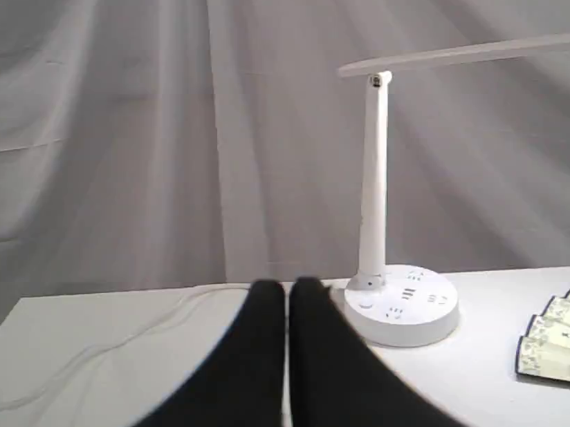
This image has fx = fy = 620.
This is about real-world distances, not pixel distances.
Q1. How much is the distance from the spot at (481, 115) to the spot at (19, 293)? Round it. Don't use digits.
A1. One hundred thirty-eight centimetres

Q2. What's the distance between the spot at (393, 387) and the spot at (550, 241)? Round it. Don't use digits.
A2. One hundred eighty-one centimetres

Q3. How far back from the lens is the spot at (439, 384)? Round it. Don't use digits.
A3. Seventy centimetres

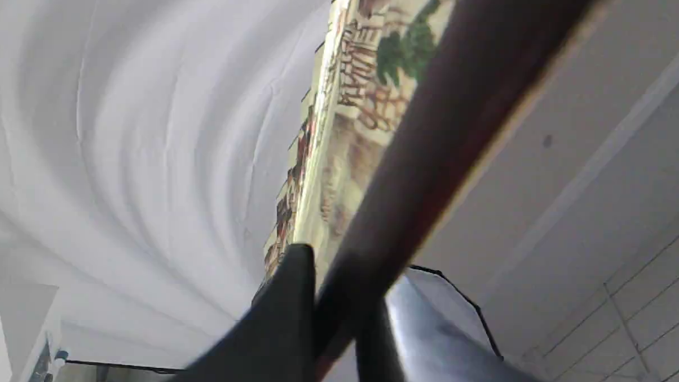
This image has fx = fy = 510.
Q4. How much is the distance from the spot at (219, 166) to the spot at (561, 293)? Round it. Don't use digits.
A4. Three hundred fifty-six centimetres

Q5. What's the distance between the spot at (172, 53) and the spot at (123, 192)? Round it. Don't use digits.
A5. Fifty-six centimetres

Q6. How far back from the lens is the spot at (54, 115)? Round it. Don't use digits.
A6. One hundred forty-one centimetres

